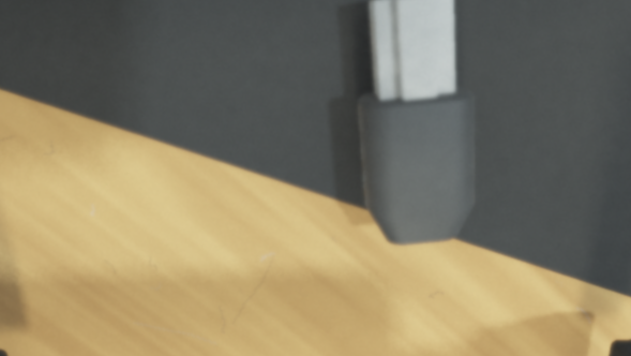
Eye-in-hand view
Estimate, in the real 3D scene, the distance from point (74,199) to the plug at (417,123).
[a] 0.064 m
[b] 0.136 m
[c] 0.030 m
a

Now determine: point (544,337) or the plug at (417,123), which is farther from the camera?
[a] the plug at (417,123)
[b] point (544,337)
b

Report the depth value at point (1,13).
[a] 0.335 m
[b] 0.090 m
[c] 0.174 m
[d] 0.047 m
b

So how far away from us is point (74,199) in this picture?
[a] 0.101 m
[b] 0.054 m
a

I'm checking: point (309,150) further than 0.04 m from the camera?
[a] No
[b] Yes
b

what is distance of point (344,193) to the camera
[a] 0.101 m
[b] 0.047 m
a

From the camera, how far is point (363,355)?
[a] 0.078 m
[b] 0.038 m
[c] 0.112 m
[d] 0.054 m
c

